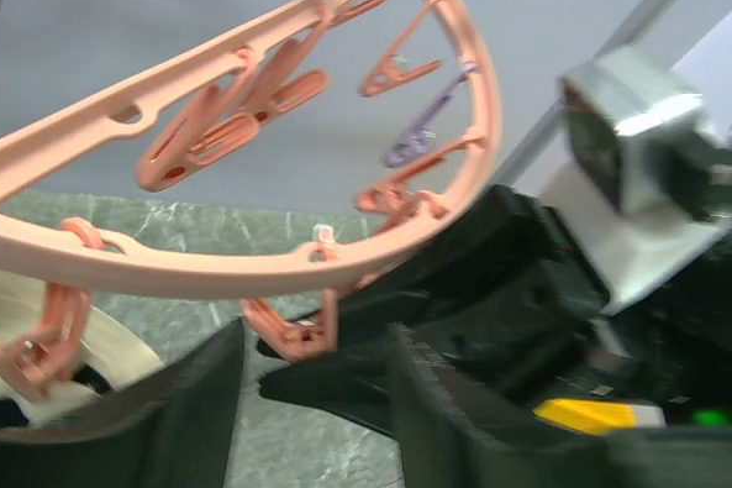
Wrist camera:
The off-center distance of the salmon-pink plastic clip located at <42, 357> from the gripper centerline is 3 inches to the left.
